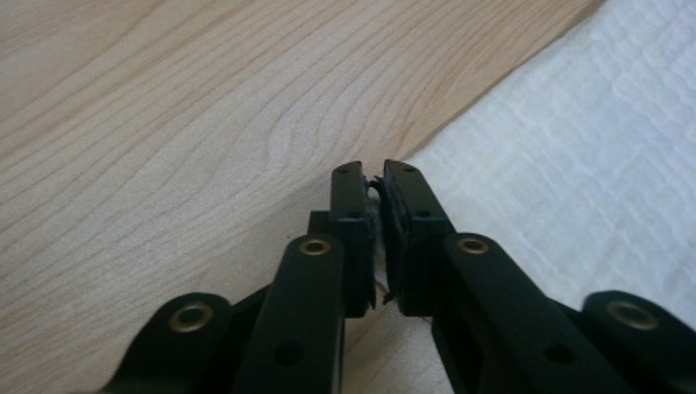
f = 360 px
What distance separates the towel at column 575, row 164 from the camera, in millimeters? About 124 millimeters.
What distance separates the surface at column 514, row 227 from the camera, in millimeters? About 116 millimeters.
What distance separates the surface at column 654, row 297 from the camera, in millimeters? About 113 millimeters.
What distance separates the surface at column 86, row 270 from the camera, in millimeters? About 100 millimeters.
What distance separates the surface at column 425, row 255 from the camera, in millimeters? About 79 millimeters.
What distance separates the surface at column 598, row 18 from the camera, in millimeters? About 145 millimeters.
